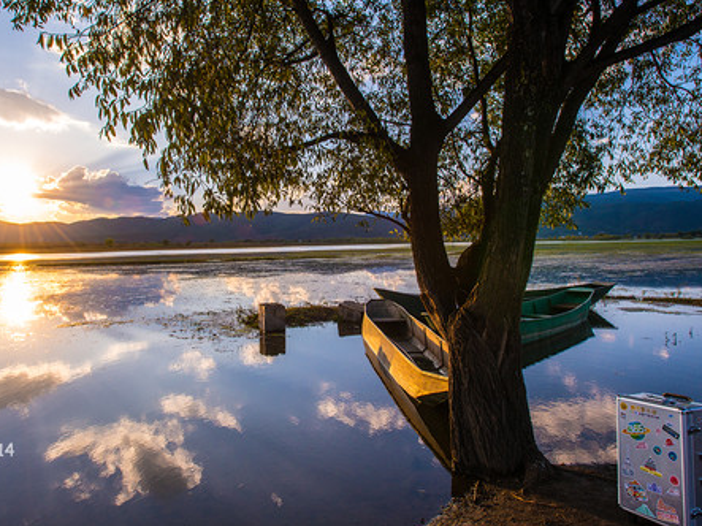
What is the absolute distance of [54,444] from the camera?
956 cm

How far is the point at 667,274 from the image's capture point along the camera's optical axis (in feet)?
139

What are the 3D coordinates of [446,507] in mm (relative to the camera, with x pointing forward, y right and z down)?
(7562, 1340, 3550)

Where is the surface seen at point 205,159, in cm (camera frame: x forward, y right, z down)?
(761, -238, -169)

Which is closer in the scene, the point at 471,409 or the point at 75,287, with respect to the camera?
the point at 471,409

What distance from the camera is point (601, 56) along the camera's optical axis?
723 cm

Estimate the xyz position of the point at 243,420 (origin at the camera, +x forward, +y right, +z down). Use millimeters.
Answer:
(11274, -2523, 3593)

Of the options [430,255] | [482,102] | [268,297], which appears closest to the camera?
[430,255]

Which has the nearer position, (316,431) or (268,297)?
(316,431)

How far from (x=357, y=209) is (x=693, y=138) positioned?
22.3 feet

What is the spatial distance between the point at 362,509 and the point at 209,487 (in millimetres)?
2555

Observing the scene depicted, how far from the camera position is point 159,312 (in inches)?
974

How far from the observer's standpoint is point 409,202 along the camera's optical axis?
8.32 m

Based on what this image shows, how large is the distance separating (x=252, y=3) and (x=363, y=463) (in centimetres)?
884

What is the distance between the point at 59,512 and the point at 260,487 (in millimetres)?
3067

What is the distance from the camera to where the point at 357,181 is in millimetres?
9937

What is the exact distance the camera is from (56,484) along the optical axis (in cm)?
809

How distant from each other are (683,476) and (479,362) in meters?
2.70

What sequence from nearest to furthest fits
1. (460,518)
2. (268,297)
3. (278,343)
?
(460,518) → (278,343) → (268,297)

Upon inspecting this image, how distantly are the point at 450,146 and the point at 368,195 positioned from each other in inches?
92.6

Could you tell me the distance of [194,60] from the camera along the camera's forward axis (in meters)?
7.62

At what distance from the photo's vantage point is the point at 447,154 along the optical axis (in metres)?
10.9

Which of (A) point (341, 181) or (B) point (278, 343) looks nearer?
(A) point (341, 181)
